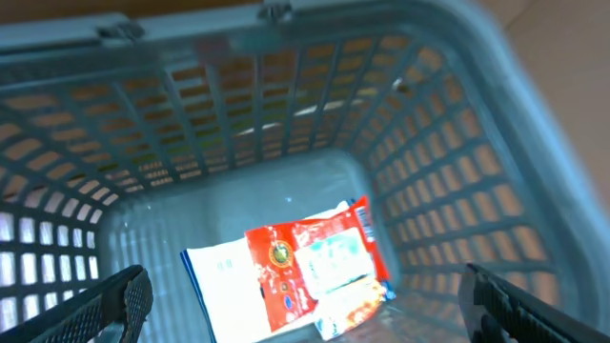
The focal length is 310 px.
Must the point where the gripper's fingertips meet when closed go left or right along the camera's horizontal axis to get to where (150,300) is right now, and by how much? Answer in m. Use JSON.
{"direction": "left", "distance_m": 0.048}

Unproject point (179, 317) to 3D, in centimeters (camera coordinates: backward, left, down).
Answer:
(-36.5, 15.0, 17.3)

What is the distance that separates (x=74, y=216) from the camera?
0.327m

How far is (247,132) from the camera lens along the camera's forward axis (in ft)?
1.131

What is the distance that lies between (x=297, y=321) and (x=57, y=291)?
239 mm

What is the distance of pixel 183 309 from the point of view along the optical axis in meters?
0.368

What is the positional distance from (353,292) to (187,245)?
0.699 ft

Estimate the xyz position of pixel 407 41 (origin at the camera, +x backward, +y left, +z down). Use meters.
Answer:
(-0.258, -0.085, -0.110)

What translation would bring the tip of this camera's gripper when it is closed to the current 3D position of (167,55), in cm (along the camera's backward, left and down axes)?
(-11.4, 9.3, -11.3)

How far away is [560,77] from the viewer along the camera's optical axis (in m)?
0.413

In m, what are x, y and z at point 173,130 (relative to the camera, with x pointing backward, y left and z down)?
(-0.295, 0.126, -0.040)

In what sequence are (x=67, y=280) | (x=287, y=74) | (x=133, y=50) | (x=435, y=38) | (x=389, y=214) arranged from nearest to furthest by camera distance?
(x=133, y=50), (x=435, y=38), (x=287, y=74), (x=67, y=280), (x=389, y=214)

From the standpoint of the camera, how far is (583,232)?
19.2 centimetres

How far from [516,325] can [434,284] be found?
0.960ft

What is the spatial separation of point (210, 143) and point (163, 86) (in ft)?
0.360

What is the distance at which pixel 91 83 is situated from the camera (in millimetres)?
211

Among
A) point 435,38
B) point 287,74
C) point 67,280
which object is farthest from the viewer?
point 67,280

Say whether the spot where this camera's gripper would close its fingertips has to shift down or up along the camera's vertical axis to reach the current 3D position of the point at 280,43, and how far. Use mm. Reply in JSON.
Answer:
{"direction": "up", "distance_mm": 131}

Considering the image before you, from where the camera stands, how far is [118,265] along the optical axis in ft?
1.221

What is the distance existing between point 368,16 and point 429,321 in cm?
27.8

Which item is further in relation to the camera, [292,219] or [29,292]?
[292,219]

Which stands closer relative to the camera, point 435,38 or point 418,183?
point 435,38

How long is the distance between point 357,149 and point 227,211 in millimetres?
197

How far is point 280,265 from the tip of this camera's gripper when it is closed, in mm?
274

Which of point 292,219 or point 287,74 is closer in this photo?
point 287,74

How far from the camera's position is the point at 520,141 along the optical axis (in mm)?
214

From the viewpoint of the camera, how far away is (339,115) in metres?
0.367
